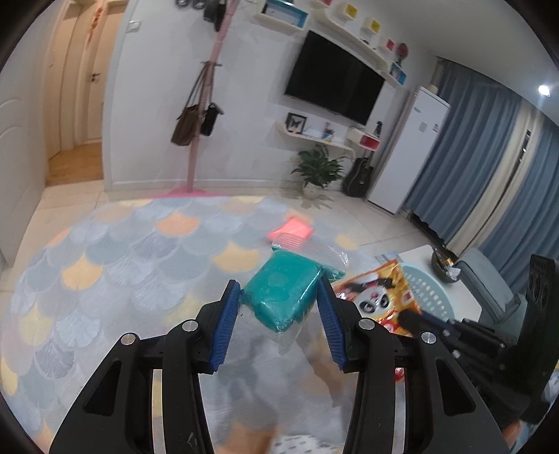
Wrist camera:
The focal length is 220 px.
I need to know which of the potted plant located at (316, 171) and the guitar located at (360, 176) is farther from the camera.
guitar
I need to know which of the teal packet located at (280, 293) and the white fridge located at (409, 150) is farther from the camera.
white fridge
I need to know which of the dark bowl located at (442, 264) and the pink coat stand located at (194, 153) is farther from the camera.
pink coat stand
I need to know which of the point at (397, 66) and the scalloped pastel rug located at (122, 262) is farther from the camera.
point at (397, 66)
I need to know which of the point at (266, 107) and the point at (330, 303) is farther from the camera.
point at (266, 107)
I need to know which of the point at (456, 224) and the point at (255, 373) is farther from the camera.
point at (456, 224)
